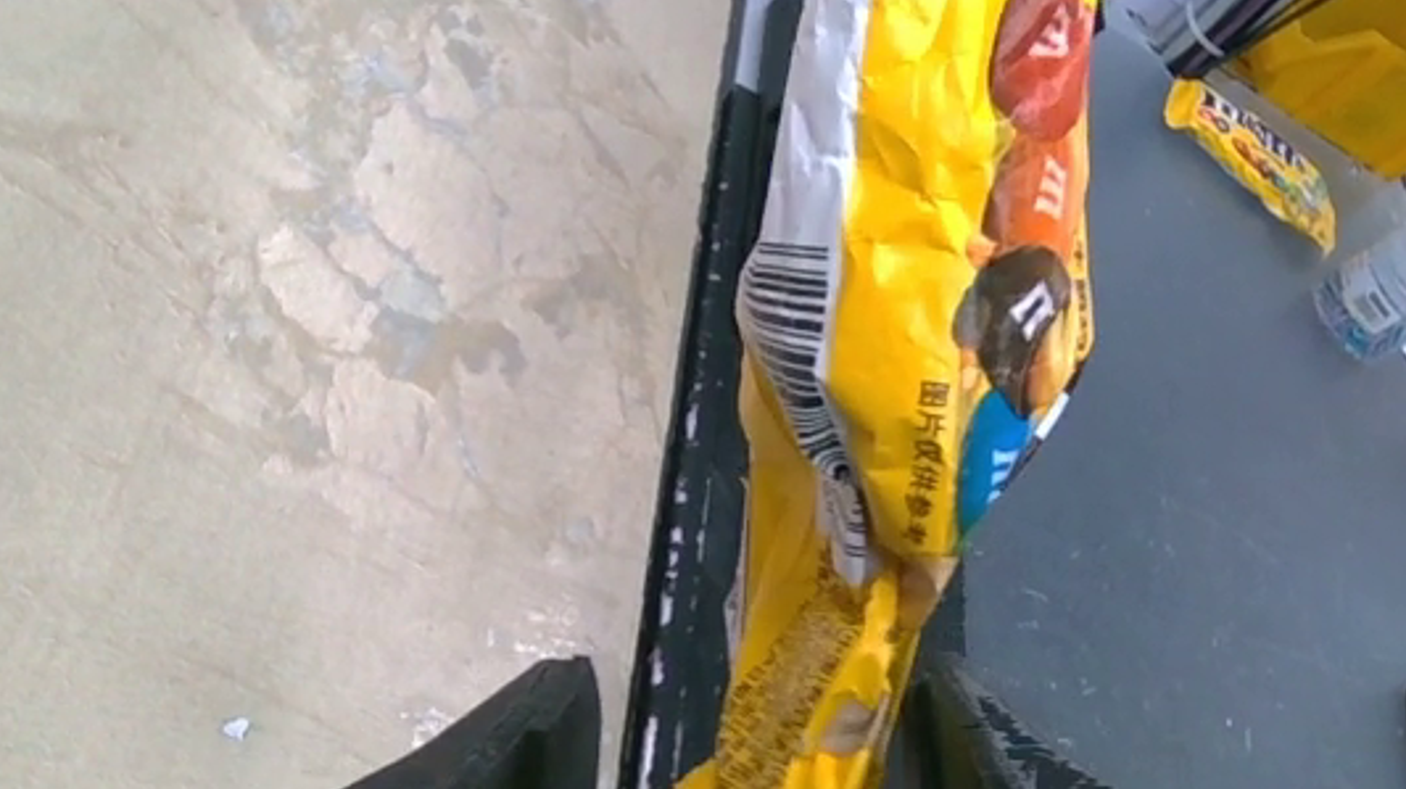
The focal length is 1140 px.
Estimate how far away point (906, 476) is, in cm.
8.6
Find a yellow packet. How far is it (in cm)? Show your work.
Pixel: (1256, 154)
Edge pixels: (1174, 87), (1337, 226)
Apparent span = sqrt((1337 - 1174)**2 + (226 - 87)**2) = 214 px
True span ~ 13.7 cm
Depth = focal length * true span / apparent span = 1140 * 13.7 / 214 = 73.0 cm
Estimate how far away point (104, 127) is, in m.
0.314
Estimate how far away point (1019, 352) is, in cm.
8.7
